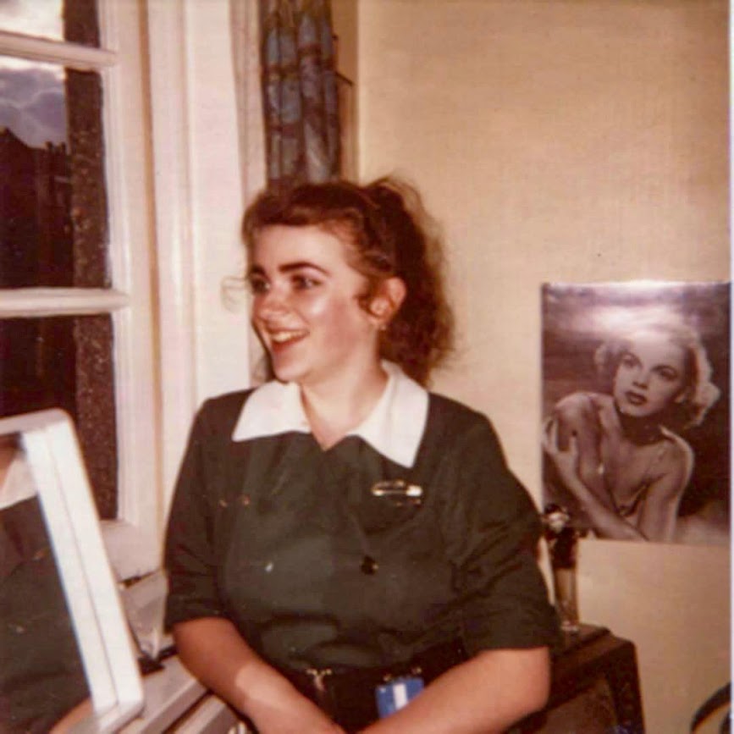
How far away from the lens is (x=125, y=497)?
157cm

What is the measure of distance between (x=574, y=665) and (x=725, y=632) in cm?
52

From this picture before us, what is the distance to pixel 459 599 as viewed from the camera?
117 centimetres

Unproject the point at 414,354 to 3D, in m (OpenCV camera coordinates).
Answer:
(0.08, -0.02, 1.44)

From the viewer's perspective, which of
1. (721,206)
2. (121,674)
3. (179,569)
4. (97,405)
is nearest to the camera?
(121,674)

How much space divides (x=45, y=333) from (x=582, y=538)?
53.2 inches

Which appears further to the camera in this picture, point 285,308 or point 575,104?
point 575,104

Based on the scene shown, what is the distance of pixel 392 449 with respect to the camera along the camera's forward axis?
3.92 feet

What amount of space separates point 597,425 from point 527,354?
0.24m

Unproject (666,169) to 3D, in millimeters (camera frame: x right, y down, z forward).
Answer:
(699, -460, 1926)

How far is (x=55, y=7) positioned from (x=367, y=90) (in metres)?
0.88

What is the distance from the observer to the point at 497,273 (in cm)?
206

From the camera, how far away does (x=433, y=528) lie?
1156mm

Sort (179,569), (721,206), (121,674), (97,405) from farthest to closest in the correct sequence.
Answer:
(721,206) > (97,405) > (179,569) > (121,674)

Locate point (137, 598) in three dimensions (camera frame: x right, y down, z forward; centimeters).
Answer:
(-39, 40, 142)

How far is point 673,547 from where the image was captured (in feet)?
6.57

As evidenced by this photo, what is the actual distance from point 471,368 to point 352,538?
40.0 inches

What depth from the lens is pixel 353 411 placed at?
1254 millimetres

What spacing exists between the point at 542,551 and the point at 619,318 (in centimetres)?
60

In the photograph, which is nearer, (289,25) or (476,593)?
(476,593)

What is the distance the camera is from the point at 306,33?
5.23 feet

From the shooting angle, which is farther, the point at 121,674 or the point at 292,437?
the point at 292,437

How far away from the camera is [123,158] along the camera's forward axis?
1.51 metres
